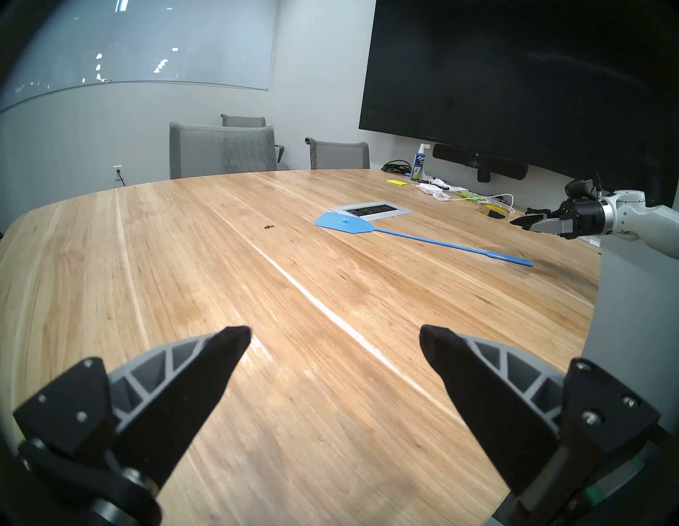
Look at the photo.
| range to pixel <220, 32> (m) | 1.9 |
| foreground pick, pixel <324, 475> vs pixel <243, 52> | pixel <324, 475> |
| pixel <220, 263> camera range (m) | 0.4 |
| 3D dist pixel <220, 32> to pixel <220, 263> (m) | 2.7 |
